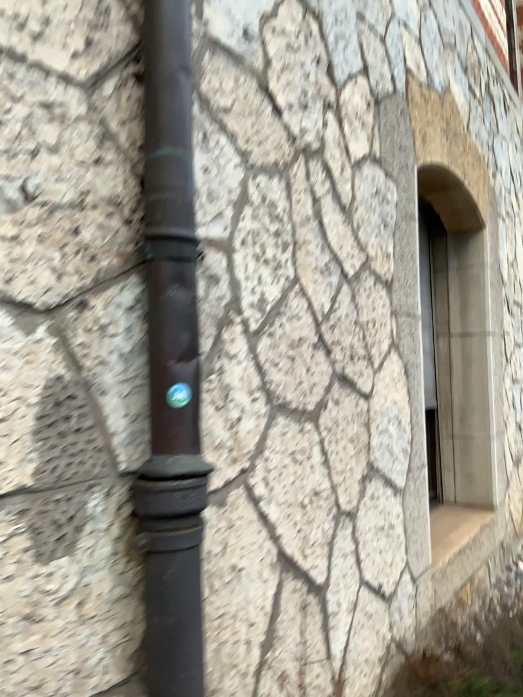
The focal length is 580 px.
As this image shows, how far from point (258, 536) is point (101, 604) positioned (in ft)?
1.71

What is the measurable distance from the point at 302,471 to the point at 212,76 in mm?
1099

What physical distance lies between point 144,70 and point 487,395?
10.3 ft

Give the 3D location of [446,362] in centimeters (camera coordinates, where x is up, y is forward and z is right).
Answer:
(-14, 390, 125)

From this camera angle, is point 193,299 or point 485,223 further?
point 485,223

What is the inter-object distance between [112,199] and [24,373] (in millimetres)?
381

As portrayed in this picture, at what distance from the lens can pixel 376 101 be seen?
7.78ft

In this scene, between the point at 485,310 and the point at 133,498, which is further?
the point at 485,310

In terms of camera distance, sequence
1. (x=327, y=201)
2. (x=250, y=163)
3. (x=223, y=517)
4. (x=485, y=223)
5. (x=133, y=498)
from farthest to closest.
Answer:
(x=485, y=223) > (x=327, y=201) > (x=250, y=163) > (x=223, y=517) > (x=133, y=498)

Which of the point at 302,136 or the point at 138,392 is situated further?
the point at 302,136

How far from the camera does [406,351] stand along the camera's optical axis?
2506 mm

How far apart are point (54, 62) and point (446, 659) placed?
81.7 inches

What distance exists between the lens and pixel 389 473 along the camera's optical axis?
2264 mm

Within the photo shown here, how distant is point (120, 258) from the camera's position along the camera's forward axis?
3.80 feet

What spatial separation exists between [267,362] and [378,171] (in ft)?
3.88

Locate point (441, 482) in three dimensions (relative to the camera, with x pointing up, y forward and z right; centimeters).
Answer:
(-94, 388, 121)

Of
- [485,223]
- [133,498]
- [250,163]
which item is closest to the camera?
[133,498]

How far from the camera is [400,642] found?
2250 mm

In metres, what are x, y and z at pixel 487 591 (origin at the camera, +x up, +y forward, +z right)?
(-1.15, 2.67, 1.04)

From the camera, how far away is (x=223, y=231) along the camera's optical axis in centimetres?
145

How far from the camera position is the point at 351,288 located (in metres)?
2.06

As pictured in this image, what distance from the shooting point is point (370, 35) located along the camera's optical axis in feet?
7.71

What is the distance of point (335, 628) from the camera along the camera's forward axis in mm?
1801
